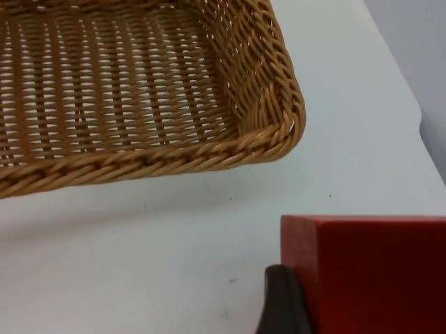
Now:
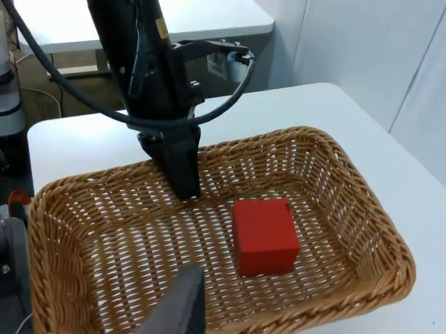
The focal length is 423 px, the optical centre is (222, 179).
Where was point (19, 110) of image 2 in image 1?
out of view
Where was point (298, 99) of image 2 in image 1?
out of view
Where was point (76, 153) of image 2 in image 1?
out of view
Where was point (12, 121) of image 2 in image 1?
out of view
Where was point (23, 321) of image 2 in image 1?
out of view
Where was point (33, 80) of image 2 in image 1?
out of view
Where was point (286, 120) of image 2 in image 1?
out of view
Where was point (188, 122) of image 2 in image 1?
moved
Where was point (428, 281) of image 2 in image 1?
[339, 153]
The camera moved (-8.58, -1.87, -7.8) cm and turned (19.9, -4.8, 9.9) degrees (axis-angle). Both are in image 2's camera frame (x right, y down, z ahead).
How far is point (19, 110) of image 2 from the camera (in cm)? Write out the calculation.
In image 1: out of view, so can't triangulate
Depth by eye: about 163.3 cm
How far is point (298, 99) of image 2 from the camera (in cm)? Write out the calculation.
In image 1: out of view, so can't triangulate
Depth by eye: about 95.6 cm
